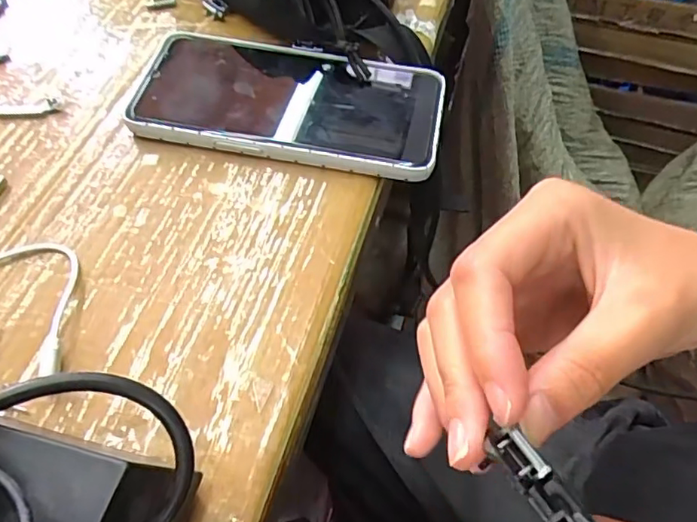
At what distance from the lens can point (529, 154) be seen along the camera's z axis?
0.601 metres

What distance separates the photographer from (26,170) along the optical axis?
0.983 feet

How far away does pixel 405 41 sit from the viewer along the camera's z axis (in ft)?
1.100

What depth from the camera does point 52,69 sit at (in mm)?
343

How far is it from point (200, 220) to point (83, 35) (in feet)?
0.572

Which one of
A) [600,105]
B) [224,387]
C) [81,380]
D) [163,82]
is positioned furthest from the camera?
[600,105]

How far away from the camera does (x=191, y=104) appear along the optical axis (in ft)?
1.014

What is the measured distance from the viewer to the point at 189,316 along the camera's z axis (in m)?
0.251

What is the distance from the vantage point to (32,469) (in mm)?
166

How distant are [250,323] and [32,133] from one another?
174mm

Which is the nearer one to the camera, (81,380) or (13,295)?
(81,380)

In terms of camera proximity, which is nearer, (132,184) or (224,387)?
(224,387)

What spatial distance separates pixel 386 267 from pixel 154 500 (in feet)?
2.056

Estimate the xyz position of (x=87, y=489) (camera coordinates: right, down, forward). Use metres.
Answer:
(-0.074, 0.065, 0.165)

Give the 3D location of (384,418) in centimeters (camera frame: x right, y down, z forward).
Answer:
(3.1, 13.5, 49.1)

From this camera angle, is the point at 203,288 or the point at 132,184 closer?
the point at 203,288

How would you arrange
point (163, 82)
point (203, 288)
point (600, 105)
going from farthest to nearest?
point (600, 105)
point (163, 82)
point (203, 288)

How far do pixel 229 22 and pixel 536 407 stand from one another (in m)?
0.314

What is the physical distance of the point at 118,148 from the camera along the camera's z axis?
307mm

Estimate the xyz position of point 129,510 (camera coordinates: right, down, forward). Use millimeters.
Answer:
(-65, 74, 173)

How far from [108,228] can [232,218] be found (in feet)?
0.193

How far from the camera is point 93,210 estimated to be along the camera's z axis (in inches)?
11.13

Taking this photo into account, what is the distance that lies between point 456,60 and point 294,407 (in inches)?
36.03
